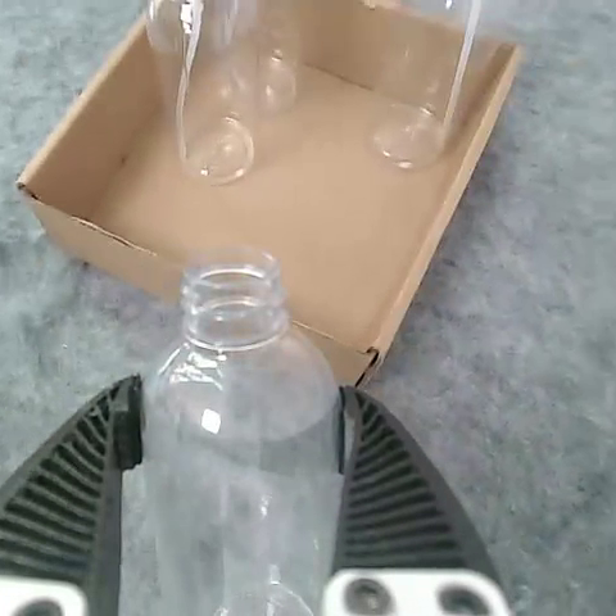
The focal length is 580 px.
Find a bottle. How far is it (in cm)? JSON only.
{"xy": [244, 481], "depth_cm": 13.0}
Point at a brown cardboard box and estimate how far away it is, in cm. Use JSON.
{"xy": [352, 225], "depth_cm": 27.8}
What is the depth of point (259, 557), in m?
0.136
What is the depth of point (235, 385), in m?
0.128
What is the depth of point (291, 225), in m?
0.279
